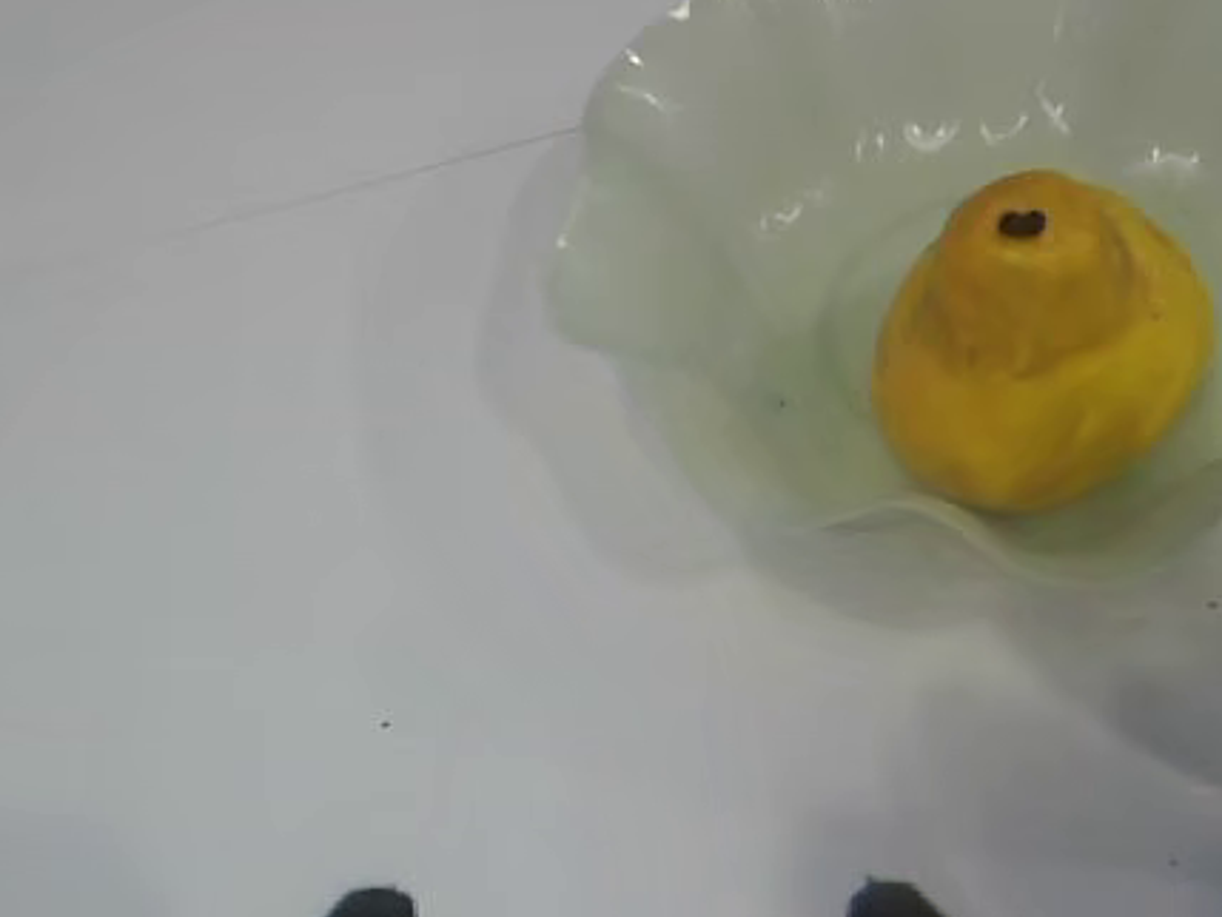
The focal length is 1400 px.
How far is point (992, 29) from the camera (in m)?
0.384
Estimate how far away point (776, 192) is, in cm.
38.9
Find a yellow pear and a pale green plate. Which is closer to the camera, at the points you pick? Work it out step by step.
Yellow pear: at (1043, 348), depth ≈ 28.9 cm
Pale green plate: at (784, 138), depth ≈ 38.6 cm
Depths: 28.9 < 38.6
Closer: yellow pear
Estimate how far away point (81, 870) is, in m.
0.338
